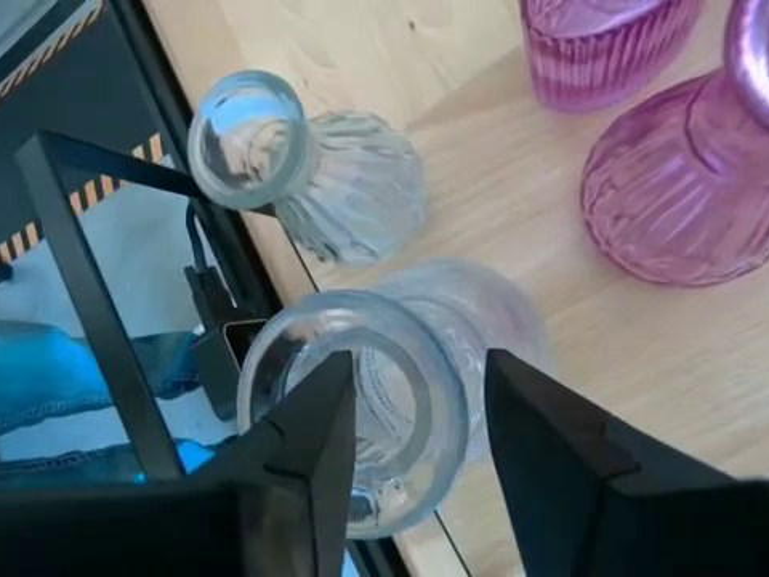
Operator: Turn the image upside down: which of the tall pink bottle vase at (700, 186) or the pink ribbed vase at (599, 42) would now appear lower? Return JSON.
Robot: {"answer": "the pink ribbed vase"}
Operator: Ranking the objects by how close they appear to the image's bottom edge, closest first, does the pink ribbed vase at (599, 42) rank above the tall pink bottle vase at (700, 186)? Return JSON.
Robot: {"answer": "no"}
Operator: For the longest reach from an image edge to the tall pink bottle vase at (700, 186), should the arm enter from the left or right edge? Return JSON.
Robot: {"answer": "left"}
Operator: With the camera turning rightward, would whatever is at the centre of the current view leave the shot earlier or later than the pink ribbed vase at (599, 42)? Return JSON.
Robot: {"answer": "earlier"}
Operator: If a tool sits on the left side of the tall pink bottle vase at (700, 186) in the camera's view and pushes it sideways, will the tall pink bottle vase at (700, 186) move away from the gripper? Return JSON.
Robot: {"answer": "yes"}
